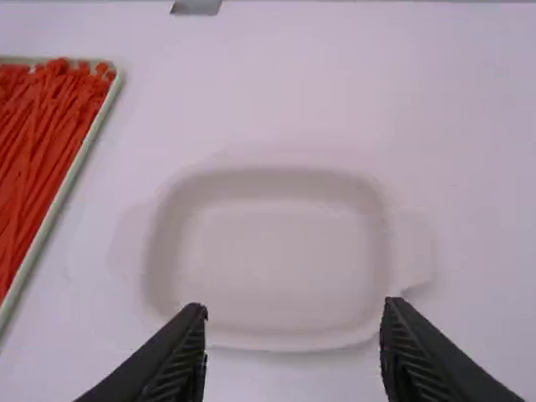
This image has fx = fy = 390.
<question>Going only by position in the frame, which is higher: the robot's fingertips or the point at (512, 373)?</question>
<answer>the robot's fingertips</answer>
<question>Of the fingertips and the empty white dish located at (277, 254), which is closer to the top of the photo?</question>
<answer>the empty white dish located at (277, 254)</answer>
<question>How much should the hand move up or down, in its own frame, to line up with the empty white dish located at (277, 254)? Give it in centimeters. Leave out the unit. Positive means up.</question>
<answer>-12.4</answer>
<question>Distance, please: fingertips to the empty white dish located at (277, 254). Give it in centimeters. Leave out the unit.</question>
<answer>23.0</answer>
